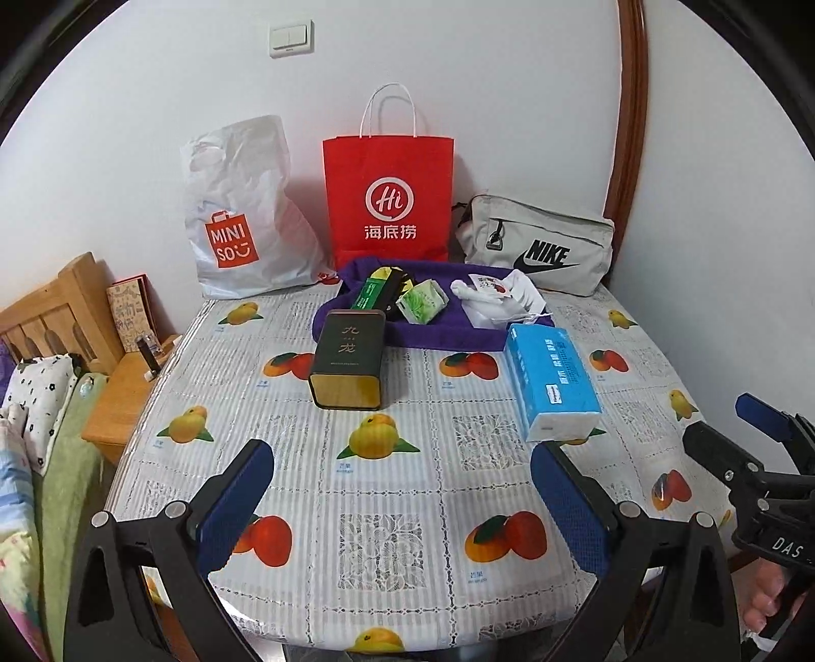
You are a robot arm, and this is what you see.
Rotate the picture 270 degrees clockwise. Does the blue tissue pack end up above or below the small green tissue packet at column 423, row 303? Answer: above
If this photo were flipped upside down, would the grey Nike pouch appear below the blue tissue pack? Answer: yes
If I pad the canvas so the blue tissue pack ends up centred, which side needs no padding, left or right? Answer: left
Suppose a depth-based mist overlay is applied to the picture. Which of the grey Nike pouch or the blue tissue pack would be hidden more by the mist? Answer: the grey Nike pouch
